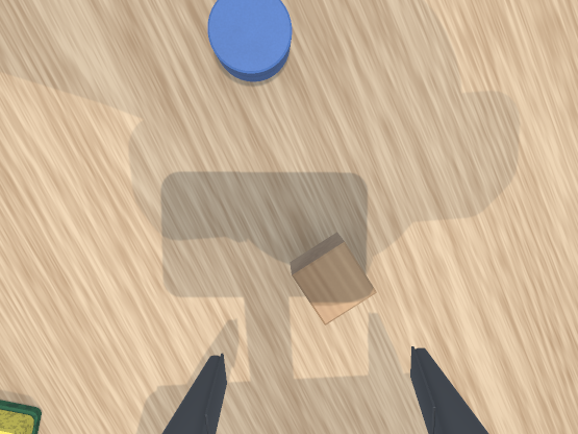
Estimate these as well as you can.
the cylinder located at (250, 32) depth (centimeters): 18.5
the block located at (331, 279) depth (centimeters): 19.6
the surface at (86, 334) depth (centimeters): 22.2
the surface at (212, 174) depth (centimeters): 21.4
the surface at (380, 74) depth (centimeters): 21.1
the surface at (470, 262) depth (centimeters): 22.3
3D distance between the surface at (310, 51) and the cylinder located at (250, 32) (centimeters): 3.4
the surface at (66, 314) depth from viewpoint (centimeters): 22.1
